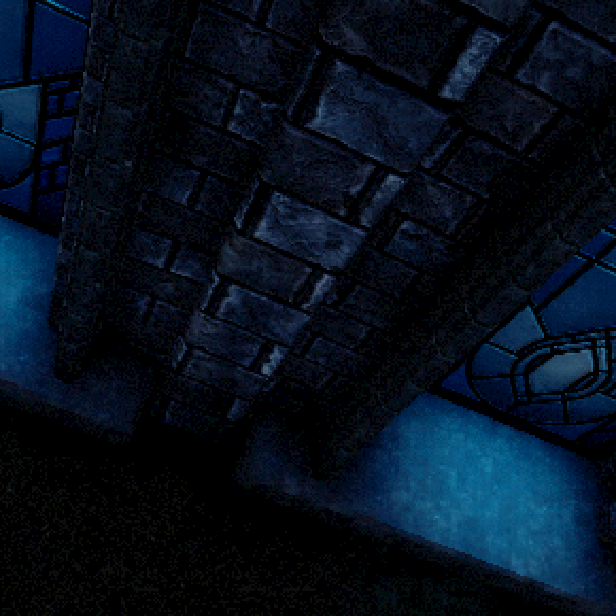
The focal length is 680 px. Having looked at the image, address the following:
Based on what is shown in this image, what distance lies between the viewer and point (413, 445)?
11.3ft

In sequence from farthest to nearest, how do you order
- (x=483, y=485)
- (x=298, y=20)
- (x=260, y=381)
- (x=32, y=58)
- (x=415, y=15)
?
(x=483, y=485), (x=260, y=381), (x=32, y=58), (x=298, y=20), (x=415, y=15)

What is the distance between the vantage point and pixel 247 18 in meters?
1.92

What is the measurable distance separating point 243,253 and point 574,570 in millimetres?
2413

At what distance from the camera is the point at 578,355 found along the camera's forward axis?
323 centimetres

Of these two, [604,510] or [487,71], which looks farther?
[604,510]

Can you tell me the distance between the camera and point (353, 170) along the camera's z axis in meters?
2.13

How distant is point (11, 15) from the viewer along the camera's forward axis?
2.47m

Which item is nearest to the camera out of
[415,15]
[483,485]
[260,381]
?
[415,15]

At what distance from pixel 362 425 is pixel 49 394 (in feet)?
4.47

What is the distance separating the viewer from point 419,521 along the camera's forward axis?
10.7 ft

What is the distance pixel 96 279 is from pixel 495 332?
182 centimetres

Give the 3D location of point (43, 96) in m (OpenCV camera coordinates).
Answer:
(-1.05, -0.81, 2.70)

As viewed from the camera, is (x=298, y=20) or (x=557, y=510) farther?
(x=557, y=510)

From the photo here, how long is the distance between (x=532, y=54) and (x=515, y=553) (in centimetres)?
244

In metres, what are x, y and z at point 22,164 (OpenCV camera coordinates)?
(-1.26, -0.61, 2.97)

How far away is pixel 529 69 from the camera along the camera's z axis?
189 centimetres

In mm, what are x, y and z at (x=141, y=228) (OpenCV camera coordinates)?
(-634, -286, 2561)

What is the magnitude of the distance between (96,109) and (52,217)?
119 cm

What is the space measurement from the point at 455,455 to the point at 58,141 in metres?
2.41

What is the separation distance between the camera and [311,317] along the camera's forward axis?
2.69m

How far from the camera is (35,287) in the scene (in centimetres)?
311

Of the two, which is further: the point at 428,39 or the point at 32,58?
the point at 32,58
